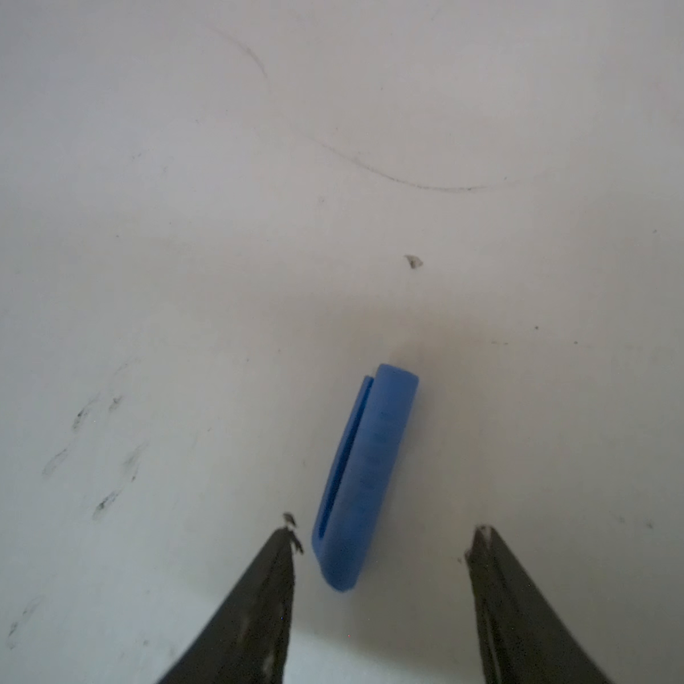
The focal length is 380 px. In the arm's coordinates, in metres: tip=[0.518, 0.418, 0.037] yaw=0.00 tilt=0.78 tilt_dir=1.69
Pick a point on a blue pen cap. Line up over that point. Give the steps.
Blue pen cap: pixel (367, 452)
Spot straight below the gripper: (386, 534)
Error right in the image ≈ -0.004 m
Error up in the image ≈ 0.022 m
Image right, in the arm's axes = (cos(yaw), sin(yaw)) = (cos(0.00), sin(0.00)) = (1.000, 0.000)
Image up, in the arm's axes = (-sin(yaw), cos(yaw)) = (0.000, 1.000)
Move = error right × image right + error up × image up = -0.004 × (1.000, 0.000) + 0.022 × (0.000, 1.000) = (-0.004, 0.022) m
New position = tip + move = (0.518, 0.418) + (-0.004, 0.022) = (0.514, 0.440) m
Length of the move = √((-0.004)² + 0.022²) = 0.022 m
Lined up before the move (within 0.02 m)? 0.022 ≥ 0.02, so no
